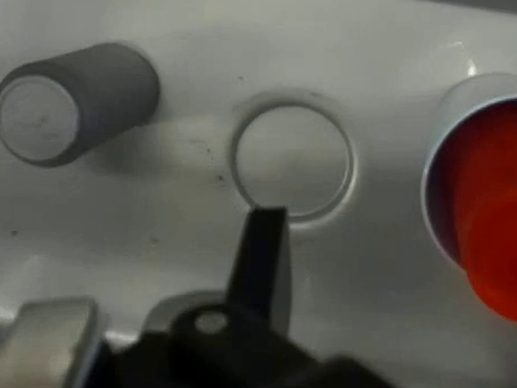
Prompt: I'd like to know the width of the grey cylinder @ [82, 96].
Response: 2.5 cm.

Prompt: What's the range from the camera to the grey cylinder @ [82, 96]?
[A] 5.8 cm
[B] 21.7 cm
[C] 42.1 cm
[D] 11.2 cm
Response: B

